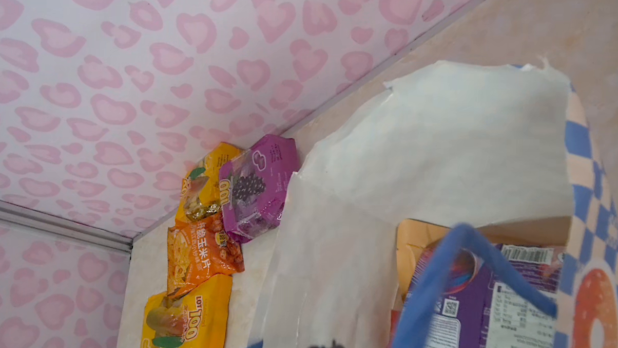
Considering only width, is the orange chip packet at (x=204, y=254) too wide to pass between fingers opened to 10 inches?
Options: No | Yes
No
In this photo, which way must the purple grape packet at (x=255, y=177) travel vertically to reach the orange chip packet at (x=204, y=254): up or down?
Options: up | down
down
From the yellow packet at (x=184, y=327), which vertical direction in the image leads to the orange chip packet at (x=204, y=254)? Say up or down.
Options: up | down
up
